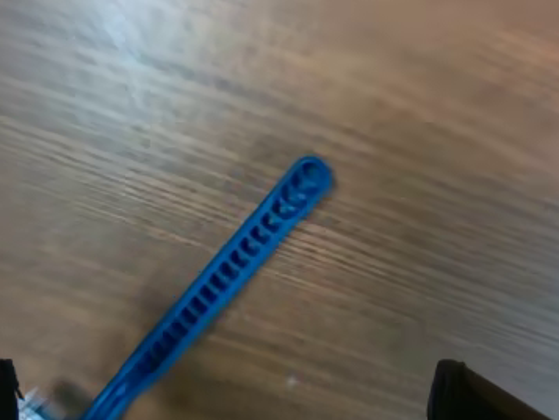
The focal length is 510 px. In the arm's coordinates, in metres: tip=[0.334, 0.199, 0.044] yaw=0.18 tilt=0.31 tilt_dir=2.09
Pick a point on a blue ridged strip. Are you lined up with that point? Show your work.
Blue ridged strip: at (304, 187)
Going straight down, the gripper lands at: (241, 297)
Gap right in the picture ≈ 0.016 m
Gap up in the picture ≈ 0.031 m
Picture right, in the arm's axes = (cos(yaw), sin(yaw)) = (cos(0.18), sin(0.18)) = (0.984, 0.179)
Picture up, in the arm's axes = (-sin(yaw), cos(yaw)) = (-0.179, 0.984)
Move = gap right × picture right + gap up × picture up = 0.016 × (0.984, 0.179) + 0.031 × (-0.179, 0.984) = (0.010, 0.033) m
Target = tip + move = (0.334, 0.199) + (0.010, 0.033) = (0.344, 0.232) m
Length of the move = √(0.010² + 0.033²) = 0.034 m
Lined up (within 0.02 m)? 0.034 ≥ 0.02, so no
